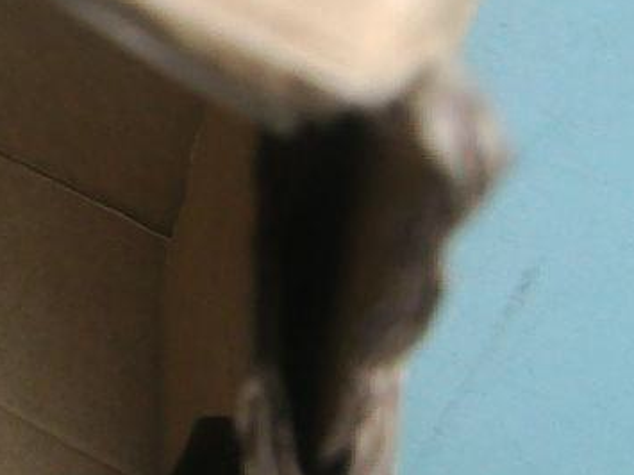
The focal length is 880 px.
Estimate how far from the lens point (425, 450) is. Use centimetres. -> Looks like 29 centimetres.
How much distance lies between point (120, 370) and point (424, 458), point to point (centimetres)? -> They're about 10 centimetres apart.
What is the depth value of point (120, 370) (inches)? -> Roughly 10 inches from the viewpoint.
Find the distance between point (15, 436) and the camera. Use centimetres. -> It's roughly 25 centimetres from the lens.
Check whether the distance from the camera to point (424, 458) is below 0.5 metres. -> Yes.
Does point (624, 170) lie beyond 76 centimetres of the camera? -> No.
